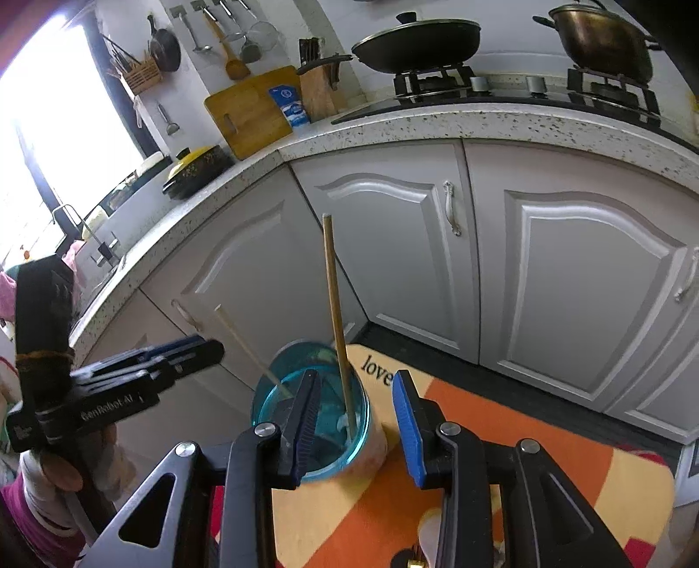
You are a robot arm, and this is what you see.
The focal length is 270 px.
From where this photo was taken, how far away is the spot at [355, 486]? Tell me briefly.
Relative to the camera, the spot at [355, 486] sits at a depth of 10.6 inches.
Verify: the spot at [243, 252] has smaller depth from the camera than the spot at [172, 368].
no
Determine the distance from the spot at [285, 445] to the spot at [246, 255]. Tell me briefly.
A string stretched from the spot at [285, 445] to the spot at [246, 255] would measure 24.3 inches.
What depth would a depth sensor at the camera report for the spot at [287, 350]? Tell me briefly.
The range from the camera to the spot at [287, 350] is 9.9 inches.
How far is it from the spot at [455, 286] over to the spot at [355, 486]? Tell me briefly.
A string stretched from the spot at [455, 286] to the spot at [355, 486] would measure 18.5 inches.
